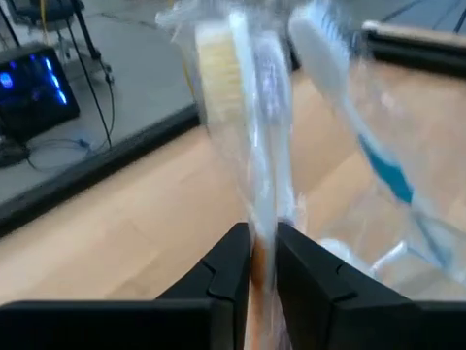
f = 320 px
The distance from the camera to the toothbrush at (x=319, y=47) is 11.2cm.
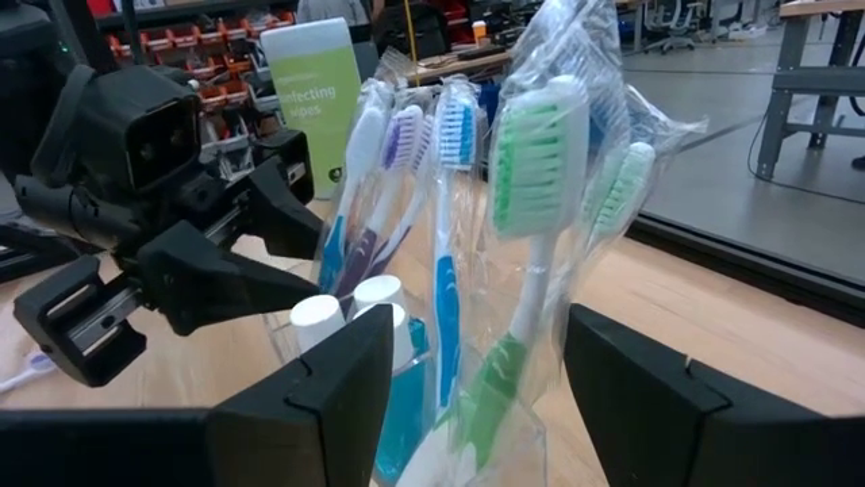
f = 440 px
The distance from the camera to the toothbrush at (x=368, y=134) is 19.1cm.
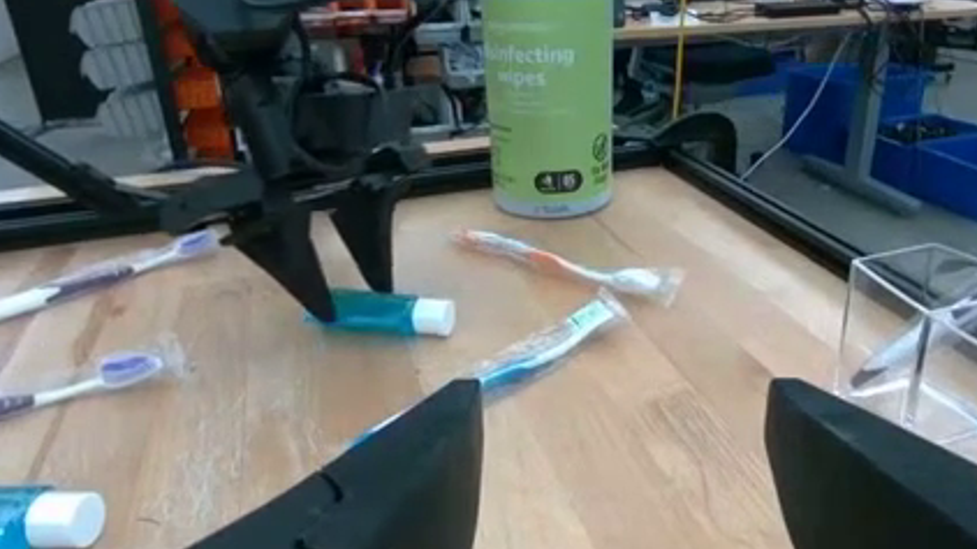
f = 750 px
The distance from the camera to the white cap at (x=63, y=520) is 30.8cm.
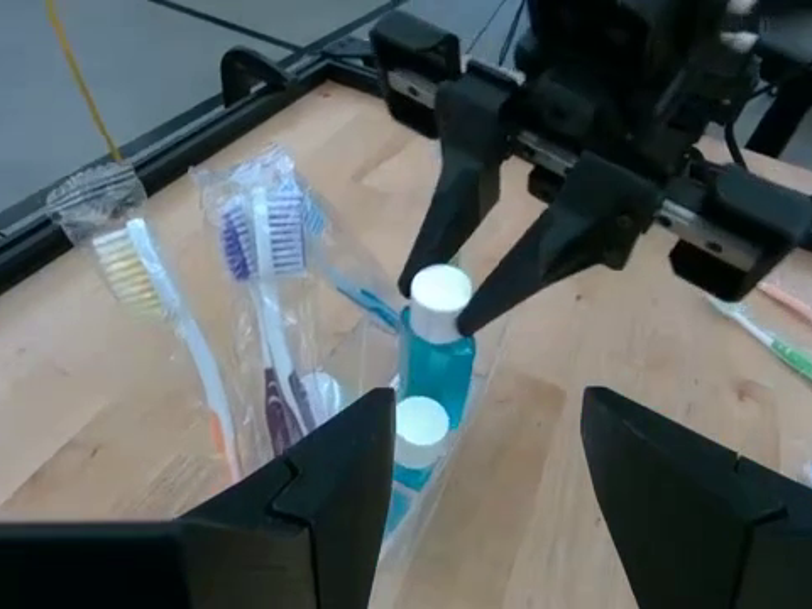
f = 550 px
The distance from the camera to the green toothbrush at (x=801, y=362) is 40.2cm.
